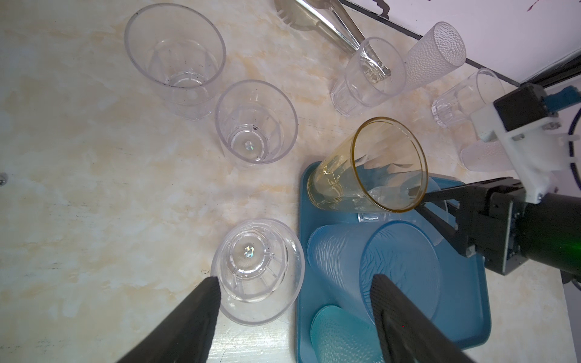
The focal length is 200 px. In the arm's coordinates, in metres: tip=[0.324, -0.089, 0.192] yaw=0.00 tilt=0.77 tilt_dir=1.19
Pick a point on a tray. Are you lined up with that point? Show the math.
Tray: at (463, 313)
Going straight down, the gripper lands at: (245, 249)
Offset right in the image: about 0.383 m
Offset up in the image: about -0.114 m
Image right, in the arm's axes = (cos(yaw), sin(yaw)) = (cos(0.00), sin(0.00)) = (1.000, 0.000)
Image up, in the arm's axes = (-sin(yaw), cos(yaw)) = (0.000, 1.000)
Move = offset right * image right + offset up * image up = 0.383 * (1.000, 0.000) + (-0.114) * (0.000, 1.000) = (0.383, -0.114) m
Target = tip + move = (0.324, -0.089) + (0.383, -0.114) = (0.707, -0.203) m
Distance to move = sqrt(0.383^2 + (-0.114)^2) = 0.400 m
Lined up (within 0.02 m)? 0.400 >= 0.02, so no
